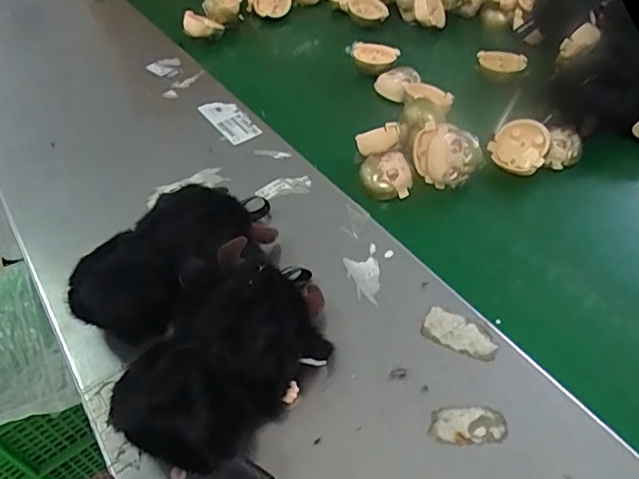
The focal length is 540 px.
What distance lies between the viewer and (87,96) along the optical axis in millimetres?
612

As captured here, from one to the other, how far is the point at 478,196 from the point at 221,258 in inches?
9.37

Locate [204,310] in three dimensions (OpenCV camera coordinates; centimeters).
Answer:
(-7.0, 4.3, 32.6)

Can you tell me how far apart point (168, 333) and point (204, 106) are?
288 millimetres

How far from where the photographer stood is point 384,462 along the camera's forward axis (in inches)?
11.69

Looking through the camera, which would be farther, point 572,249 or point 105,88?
point 105,88

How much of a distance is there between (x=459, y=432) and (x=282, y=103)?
19.32 inches

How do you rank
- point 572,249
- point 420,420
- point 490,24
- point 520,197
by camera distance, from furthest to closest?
point 490,24 > point 520,197 > point 572,249 > point 420,420

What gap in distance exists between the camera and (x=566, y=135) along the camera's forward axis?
1.578 ft

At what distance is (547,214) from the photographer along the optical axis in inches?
17.75

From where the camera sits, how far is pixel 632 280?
0.396 metres

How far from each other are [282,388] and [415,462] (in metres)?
0.085

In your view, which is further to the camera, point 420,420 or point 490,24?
point 490,24

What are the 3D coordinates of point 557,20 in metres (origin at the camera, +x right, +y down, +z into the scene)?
(0.244, -0.224, 0.551)

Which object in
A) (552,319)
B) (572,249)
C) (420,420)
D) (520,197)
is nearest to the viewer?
(420,420)

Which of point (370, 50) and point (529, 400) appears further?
point (370, 50)

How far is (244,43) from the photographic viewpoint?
71.3 cm

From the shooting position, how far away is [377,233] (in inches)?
16.18

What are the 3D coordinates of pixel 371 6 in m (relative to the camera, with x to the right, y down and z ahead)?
(0.065, -0.290, 0.669)

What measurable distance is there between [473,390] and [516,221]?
0.589 ft

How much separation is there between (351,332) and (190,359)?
0.349 ft

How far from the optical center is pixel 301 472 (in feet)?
0.968

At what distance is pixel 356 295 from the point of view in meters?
0.374
